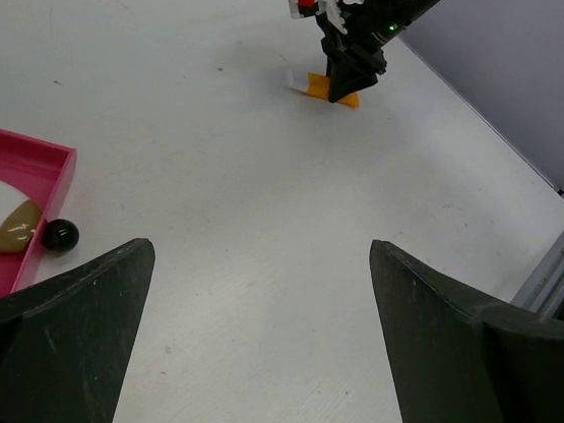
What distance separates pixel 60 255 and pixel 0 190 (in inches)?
2.96

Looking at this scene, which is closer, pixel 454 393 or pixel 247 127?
pixel 454 393

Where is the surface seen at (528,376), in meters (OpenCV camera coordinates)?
(0.035, 0.024, 0.058)

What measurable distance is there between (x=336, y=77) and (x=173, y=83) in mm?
218

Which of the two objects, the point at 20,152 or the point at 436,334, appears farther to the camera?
the point at 20,152

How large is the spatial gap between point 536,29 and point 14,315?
806mm

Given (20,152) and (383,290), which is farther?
(20,152)

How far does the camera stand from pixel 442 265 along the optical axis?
0.51 meters

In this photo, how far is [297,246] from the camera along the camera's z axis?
1.483 ft

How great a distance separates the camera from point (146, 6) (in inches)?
22.21

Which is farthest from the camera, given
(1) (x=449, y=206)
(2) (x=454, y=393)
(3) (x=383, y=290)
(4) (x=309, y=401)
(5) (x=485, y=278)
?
(1) (x=449, y=206)

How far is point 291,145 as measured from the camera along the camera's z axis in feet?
1.72

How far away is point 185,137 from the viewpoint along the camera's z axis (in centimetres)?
47.5

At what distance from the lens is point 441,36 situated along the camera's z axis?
754mm

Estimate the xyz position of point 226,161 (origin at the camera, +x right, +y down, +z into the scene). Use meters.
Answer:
(-0.067, -0.060, 0.477)

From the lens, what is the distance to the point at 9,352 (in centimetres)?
7.1

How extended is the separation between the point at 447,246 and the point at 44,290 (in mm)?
515

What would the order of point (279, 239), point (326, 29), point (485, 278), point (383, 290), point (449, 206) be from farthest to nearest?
point (449, 206) > point (485, 278) > point (326, 29) > point (279, 239) > point (383, 290)

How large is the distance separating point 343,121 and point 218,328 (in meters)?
0.35

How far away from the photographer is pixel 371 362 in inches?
16.28

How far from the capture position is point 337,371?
397 millimetres

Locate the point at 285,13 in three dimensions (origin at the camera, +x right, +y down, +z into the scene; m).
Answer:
(0.005, -0.336, 0.669)

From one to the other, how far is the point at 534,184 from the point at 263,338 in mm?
539
